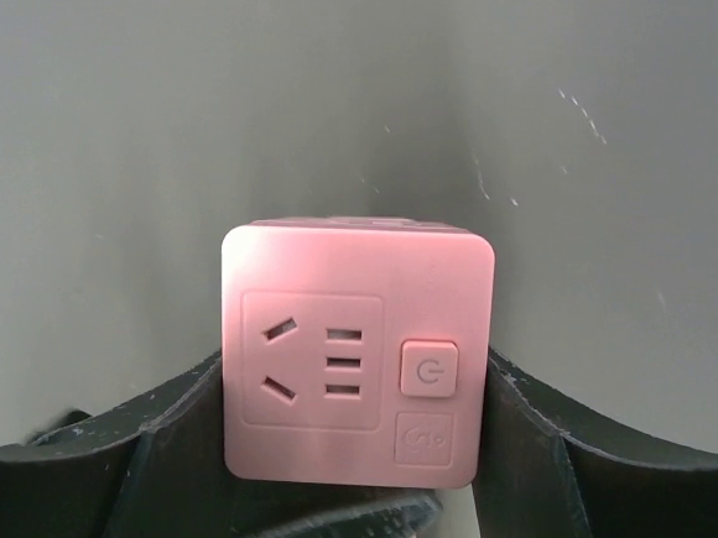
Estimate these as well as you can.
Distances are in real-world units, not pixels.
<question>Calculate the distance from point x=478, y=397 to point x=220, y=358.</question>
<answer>61 millimeters.</answer>
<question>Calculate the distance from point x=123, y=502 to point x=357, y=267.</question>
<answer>62 millimeters.</answer>
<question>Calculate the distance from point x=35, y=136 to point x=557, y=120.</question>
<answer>300 millimeters.</answer>
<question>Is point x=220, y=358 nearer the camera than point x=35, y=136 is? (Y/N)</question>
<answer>Y.</answer>
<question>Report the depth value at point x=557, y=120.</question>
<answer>205 millimeters.</answer>
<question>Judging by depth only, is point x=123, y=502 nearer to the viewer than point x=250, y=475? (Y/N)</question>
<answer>Y.</answer>
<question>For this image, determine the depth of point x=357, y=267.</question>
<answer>107 millimeters.</answer>
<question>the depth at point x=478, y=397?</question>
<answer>108 millimeters.</answer>
